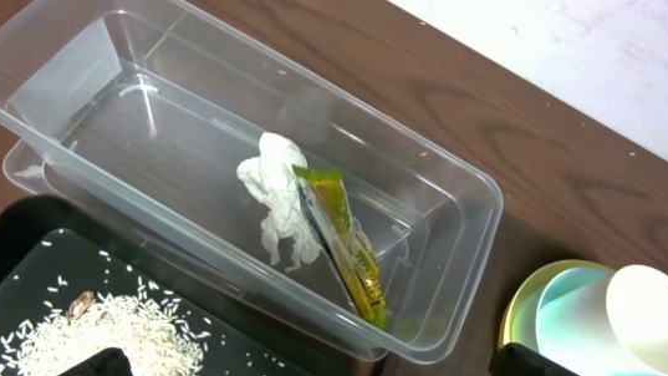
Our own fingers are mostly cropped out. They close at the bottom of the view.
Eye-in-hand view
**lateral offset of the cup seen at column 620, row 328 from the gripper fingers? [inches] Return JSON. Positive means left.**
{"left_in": -8.1}

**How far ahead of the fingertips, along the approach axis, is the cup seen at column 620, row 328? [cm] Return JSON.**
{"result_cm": 13.6}

